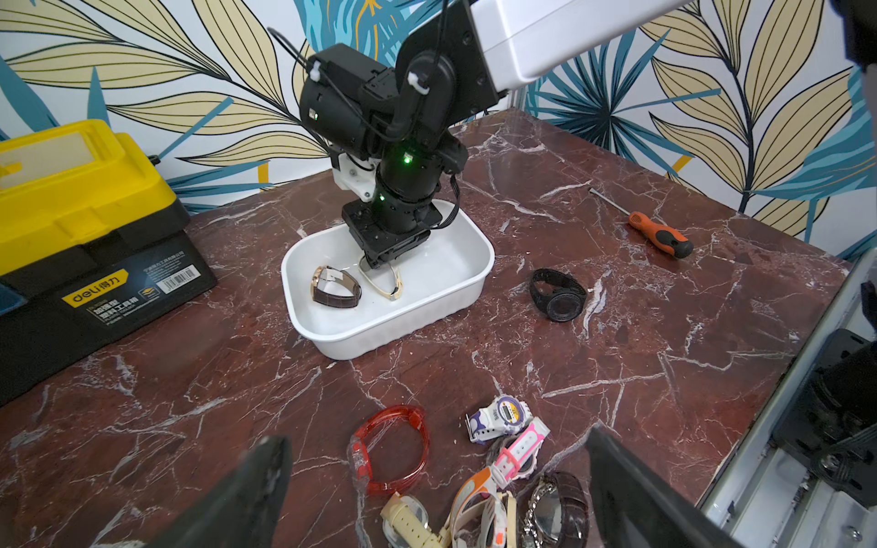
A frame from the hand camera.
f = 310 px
> If this image had been mistakenly mirrored left-to-right, on which side of the black watch located at column 557, row 297 would the red watch located at column 393, row 445 appear, right or left?
right
> If the two objects switched spots, which would shift right in the camera's view, the red watch located at column 393, row 445 or the black watch located at column 557, row 297?
the red watch
